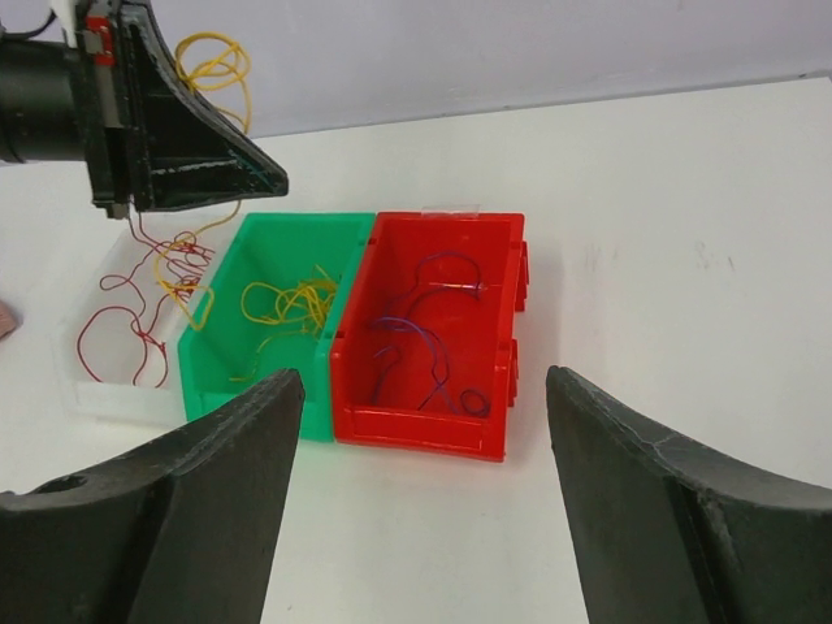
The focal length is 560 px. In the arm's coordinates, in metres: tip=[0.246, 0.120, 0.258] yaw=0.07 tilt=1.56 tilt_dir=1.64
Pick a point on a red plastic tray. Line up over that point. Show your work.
Red plastic tray: pixel (438, 295)
Where the gripper would land: (503, 593)
Error right in the picture: about -0.035 m
Error up in the picture: about 0.240 m
Picture right, in the arm's axes = (cos(yaw), sin(yaw)) = (cos(0.07), sin(0.07)) = (0.998, 0.070)
Picture up, in the arm's axes = (-sin(yaw), cos(yaw)) = (-0.070, 0.998)
Move = error right * picture right + error up * picture up = -0.035 * (0.998, 0.070) + 0.240 * (-0.070, 0.998) = (-0.052, 0.237) m
Target = tip + move = (0.246, 0.120) + (-0.052, 0.237) = (0.194, 0.357) m
Distance to move = sqrt((-0.052)^2 + 0.237^2) = 0.243 m
Lined up to begin with (within 0.02 m)? 0.243 >= 0.02, so no
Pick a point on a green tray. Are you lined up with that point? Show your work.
Green tray: pixel (285, 243)
Where the gripper would land: (503, 593)
Error right in the picture: about -0.160 m
Error up in the picture: about 0.273 m
Picture right, in the arm's axes = (cos(yaw), sin(yaw)) = (cos(0.07), sin(0.07)) = (0.998, 0.070)
Picture up, in the arm's axes = (-sin(yaw), cos(yaw)) = (-0.070, 0.998)
Move = error right * picture right + error up * picture up = -0.160 * (0.998, 0.070) + 0.273 * (-0.070, 0.998) = (-0.179, 0.261) m
Target = tip + move = (0.246, 0.120) + (-0.179, 0.261) = (0.067, 0.381) m
Distance to move = sqrt((-0.179)^2 + 0.261^2) = 0.316 m
Lined up (within 0.02 m)? 0.316 >= 0.02, so no
